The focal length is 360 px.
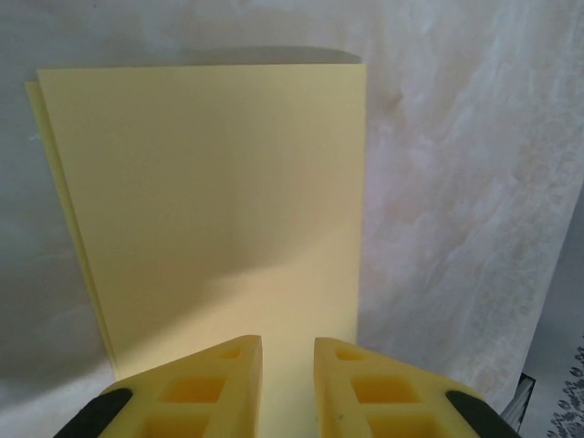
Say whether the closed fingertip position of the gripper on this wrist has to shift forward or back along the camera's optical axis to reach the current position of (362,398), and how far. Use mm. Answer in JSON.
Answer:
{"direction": "back", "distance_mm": 23}

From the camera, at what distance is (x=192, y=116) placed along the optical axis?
88mm

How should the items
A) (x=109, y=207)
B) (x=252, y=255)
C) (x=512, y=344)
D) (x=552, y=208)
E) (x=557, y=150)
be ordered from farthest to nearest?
(x=512, y=344)
(x=552, y=208)
(x=557, y=150)
(x=252, y=255)
(x=109, y=207)

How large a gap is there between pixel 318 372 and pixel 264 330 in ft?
0.14

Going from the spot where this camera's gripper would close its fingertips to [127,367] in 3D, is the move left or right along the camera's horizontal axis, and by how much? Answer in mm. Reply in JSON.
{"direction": "left", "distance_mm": 44}

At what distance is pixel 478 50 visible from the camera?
168 mm

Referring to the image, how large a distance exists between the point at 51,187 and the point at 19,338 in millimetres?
34

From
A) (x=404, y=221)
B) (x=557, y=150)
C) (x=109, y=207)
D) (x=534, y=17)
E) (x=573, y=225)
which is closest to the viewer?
(x=109, y=207)

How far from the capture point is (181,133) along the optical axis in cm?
8.8

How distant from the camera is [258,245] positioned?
0.373 feet

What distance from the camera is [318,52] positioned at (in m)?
0.11

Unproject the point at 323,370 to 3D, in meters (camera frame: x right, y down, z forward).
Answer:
(0.008, 0.032, 0.077)

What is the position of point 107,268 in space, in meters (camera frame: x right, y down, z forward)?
(-0.043, 0.011, 0.085)

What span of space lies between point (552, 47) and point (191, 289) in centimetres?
26.9

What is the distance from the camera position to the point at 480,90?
0.18 meters

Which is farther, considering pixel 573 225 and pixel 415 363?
pixel 573 225

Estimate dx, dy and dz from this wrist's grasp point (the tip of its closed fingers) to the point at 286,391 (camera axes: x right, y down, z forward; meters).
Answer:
(0.000, 0.035, 0.052)

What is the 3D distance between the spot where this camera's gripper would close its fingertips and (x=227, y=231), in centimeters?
3.8

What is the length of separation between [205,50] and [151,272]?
0.186ft

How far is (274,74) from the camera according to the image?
0.327 ft

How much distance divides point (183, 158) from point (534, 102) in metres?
0.25

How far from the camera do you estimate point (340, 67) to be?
11.5cm

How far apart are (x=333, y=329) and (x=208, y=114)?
106 mm

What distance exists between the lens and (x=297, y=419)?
0.16 m

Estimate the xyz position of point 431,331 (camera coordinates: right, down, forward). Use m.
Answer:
(0.092, 0.070, 0.227)

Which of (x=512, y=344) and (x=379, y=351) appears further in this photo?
(x=512, y=344)

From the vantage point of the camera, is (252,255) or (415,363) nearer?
(252,255)
